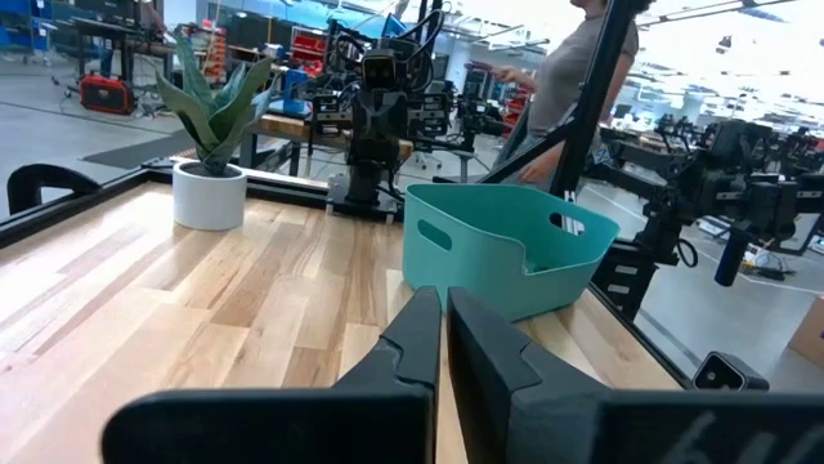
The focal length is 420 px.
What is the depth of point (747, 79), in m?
4.126
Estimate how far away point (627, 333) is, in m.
0.534
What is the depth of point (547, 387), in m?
0.060
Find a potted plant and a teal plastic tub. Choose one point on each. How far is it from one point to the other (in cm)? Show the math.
Potted plant: pixel (219, 115), depth ≈ 53.8 cm
Teal plastic tub: pixel (484, 242), depth ≈ 43.4 cm
Gap in the image plane ≈ 36.5 cm
Depth gap = 53.8 - 43.4 = 10.4 cm
Straight-line distance = sqrt(gap in the image plane^2 + depth gap^2) = sqrt(36.5^2 + 10.4^2) = 38.0 cm
